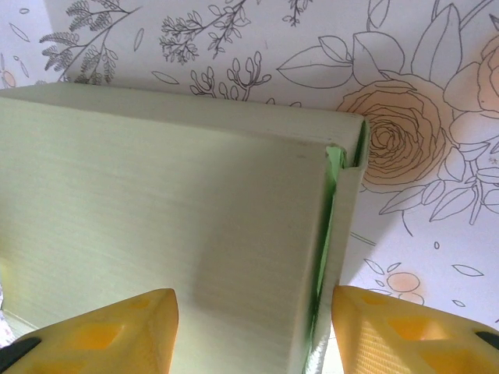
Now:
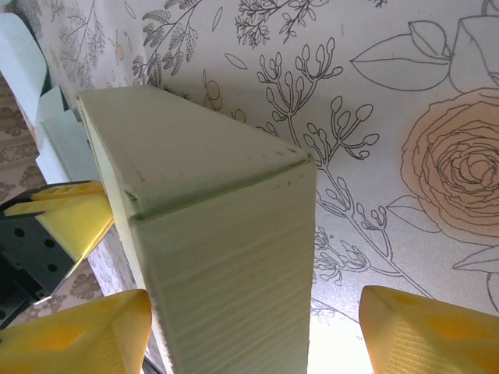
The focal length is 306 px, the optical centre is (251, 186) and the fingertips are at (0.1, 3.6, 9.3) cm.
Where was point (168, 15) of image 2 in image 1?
[75, 37]
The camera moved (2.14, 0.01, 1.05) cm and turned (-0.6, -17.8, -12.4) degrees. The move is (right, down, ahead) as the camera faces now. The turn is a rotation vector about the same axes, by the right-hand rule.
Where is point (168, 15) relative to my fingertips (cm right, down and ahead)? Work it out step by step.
In image 1: (75, 37)
Lens distortion: small
Without the rotation = (75, 37) rotated by (0.6, 17.8, 12.4) degrees = (216, 27)
Parallax in x = 216 - 168 = 48 px
Pixels from centre = 216 - 251 = -35 px
Depth = (focal length * move right - pixels from centre * move ahead) / parallax = (306 * 2.14 - (-35) * 1.05) / 48 = (654.84 - (-36.75)) / 48 = 691.59 / 48 = 14.4 cm
Right of the camera ~ -4.0 cm
Down from the camera ~ -8.2 cm
From the fingertips = (right, down, depth) - fingertips = (-4.0, -8.2, 14.4) - (0.1, 3.6, 9.3) = (-4.1, -11.8, 5.1) cm
Between the fingers? no
